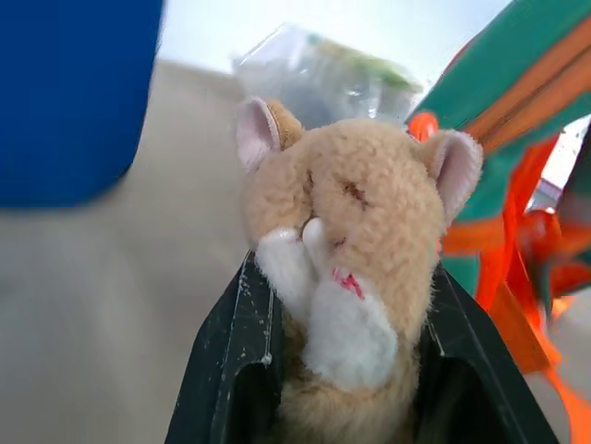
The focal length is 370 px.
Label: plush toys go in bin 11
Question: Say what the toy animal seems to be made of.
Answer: It seems to be made of soft, fuzzy plush fabric.

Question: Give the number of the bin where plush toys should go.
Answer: Bin 11

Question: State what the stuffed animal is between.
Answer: The black gripper fingers

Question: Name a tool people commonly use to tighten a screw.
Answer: A screwdriver

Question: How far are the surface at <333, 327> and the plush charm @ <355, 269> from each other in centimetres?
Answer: 1.1 cm

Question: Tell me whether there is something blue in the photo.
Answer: Yes, there is a blue object at the upper left.

